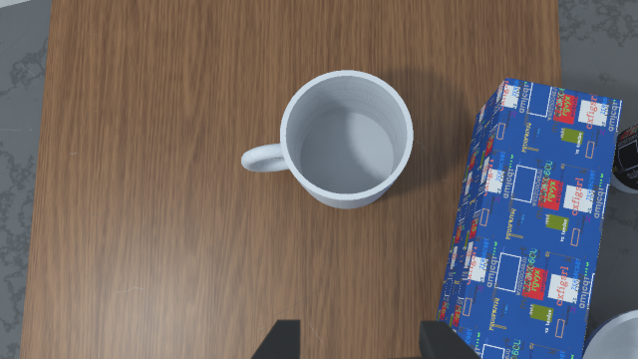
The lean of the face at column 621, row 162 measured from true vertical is 0 deg.
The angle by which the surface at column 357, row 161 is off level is 0 deg.
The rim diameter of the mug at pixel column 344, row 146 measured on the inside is 81 millimeters.
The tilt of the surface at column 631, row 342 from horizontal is 35 deg.
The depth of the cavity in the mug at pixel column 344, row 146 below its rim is 82 millimeters.
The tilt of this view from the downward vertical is 9 deg.
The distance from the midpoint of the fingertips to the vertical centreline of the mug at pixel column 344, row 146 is 106 millimeters.
